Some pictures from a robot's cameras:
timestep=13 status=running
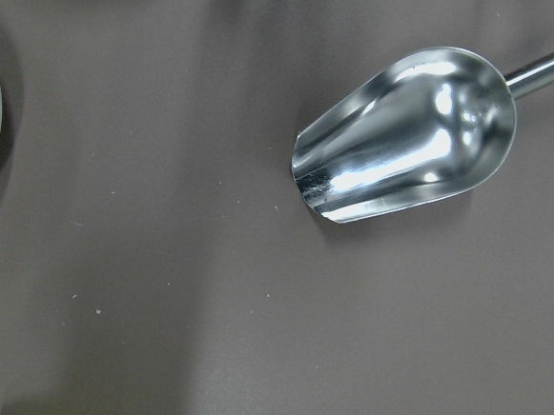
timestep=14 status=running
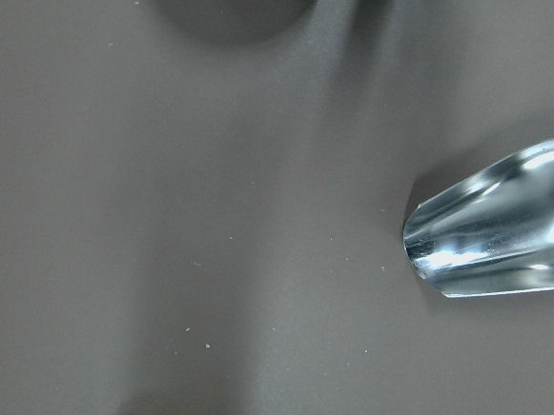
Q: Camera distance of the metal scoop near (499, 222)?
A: Its depth is about 11.7 inches.
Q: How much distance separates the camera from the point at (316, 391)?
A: Estimated at 12.9 inches.
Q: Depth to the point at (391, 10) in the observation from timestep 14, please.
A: Estimated at 12.5 inches.
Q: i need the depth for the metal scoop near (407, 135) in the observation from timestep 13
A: Roughly 11.6 inches.
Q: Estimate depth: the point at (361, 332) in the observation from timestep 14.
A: I'd say 12.8 inches.
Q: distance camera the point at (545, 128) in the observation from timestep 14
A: Maybe 12.6 inches.
